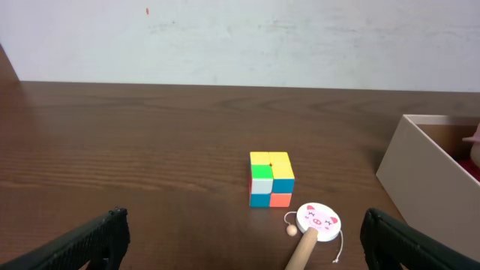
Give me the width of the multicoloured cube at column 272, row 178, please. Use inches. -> Just about 2.0 in.
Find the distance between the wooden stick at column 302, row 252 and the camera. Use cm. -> That's 24.5 cm.
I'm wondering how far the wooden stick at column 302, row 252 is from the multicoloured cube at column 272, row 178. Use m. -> That's roughly 0.081 m.
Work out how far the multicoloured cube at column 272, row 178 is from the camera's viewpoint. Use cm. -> Roughly 27.9 cm.
